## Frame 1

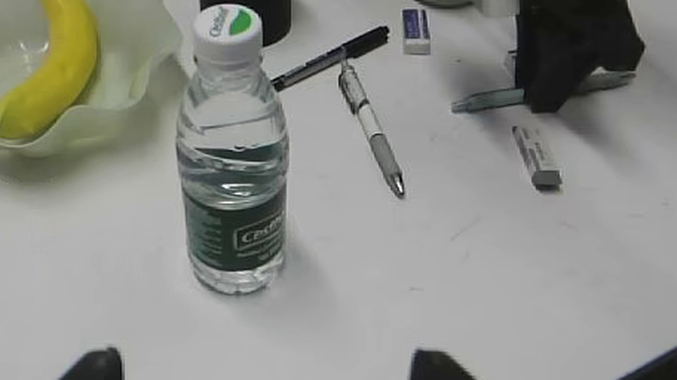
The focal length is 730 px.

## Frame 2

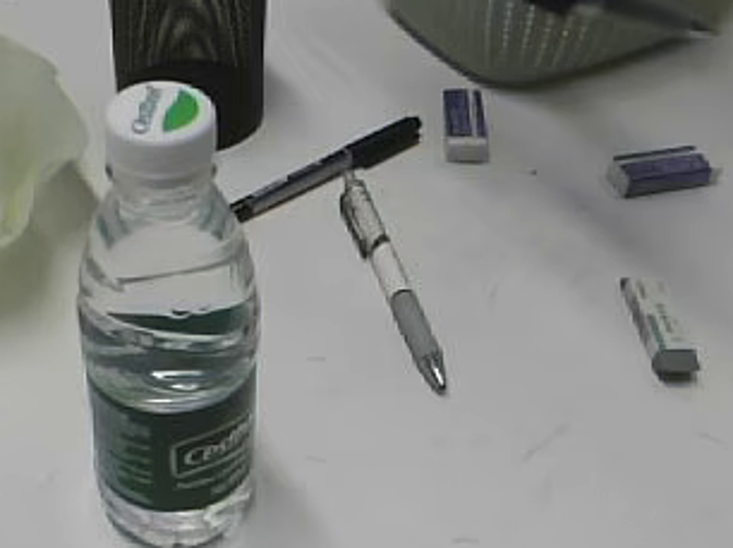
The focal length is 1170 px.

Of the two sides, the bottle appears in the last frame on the left.
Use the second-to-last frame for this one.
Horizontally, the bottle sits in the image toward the left.
